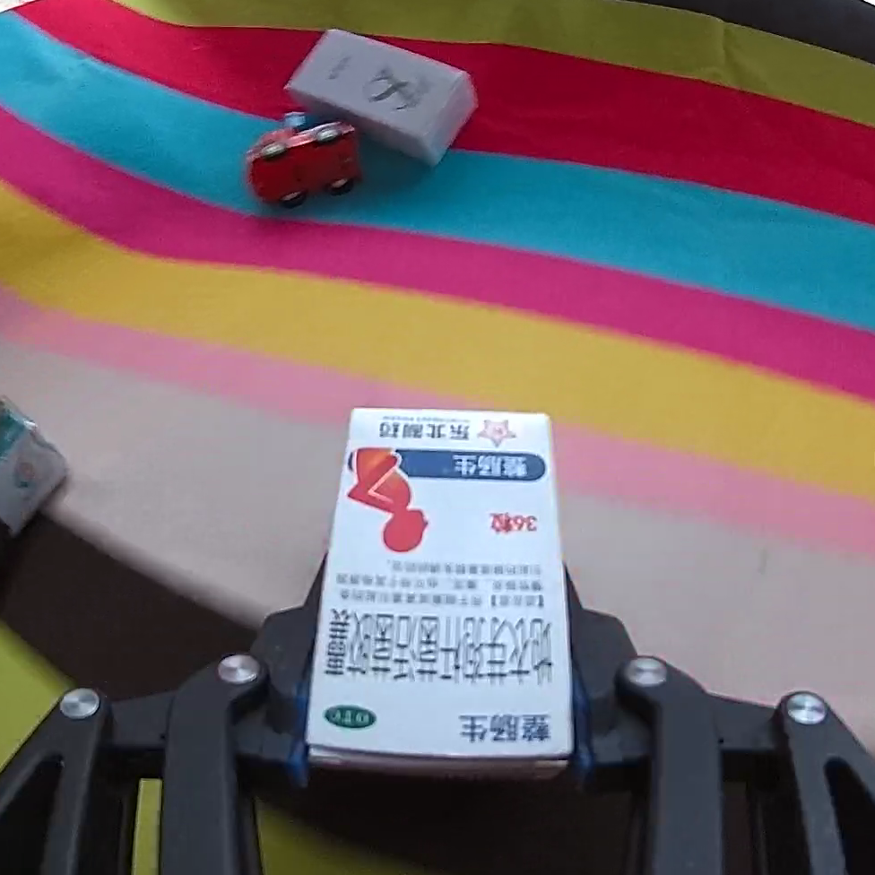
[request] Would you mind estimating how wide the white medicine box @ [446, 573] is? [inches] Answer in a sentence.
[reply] Measured across, the white medicine box @ [446, 573] comes to 1.6 in.
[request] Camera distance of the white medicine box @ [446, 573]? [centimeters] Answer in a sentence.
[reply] The white medicine box @ [446, 573] is at a depth of 9.1 cm.
